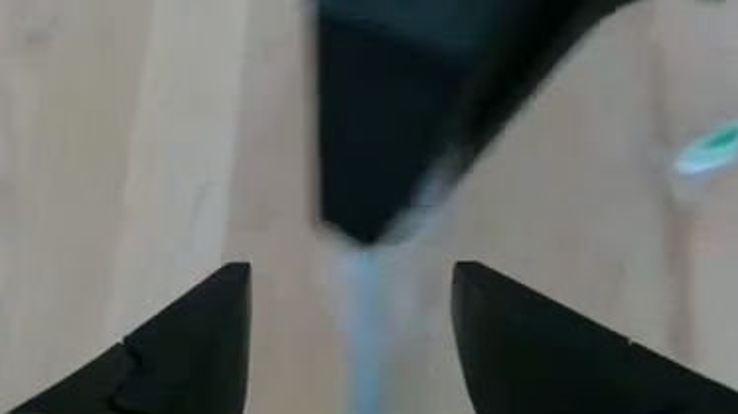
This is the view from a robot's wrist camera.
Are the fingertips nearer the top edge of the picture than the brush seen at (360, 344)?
Yes.
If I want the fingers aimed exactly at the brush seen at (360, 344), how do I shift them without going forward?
Shift it 0.019 meters to the right and 0.101 meters down.
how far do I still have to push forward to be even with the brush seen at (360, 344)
0.126 meters or so.
